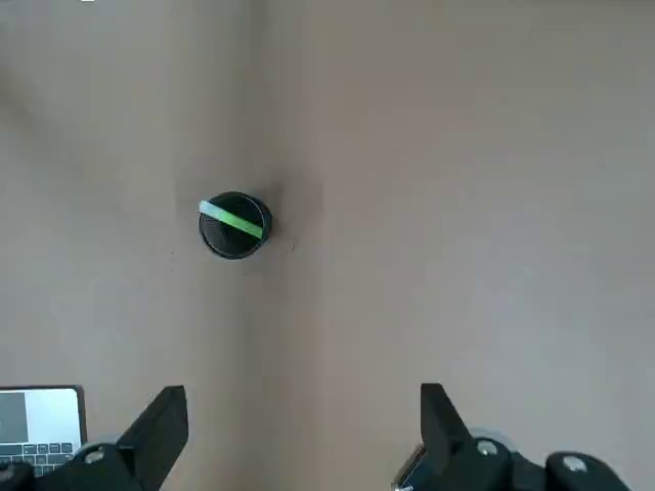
is the camera less than 300 millimetres away from pixel (151, 338)
Return JSON.
Answer: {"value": false}
What is the depth value of the black pen holder at pixel (231, 230)? [mm] Return JSON.
Answer: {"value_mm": 582}
How far is pixel (486, 430) from where the picture was taken? [mm] Return JSON.
Answer: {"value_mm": 638}
How far does the camera sit from pixel (190, 427)? [mm] Return JSON.
Answer: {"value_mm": 646}
Work out how far pixel (416, 155) is from the camera's viewpoint. [mm] Return JSON.
Answer: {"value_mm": 604}
Kindly provide the distance between pixel (151, 338) and the black pen holder at pixel (231, 230). [mm] Return JSON.
Answer: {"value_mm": 229}
I need to know if pixel (462, 255) is closer than 500 millimetres to the camera. Return JSON.
Answer: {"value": false}
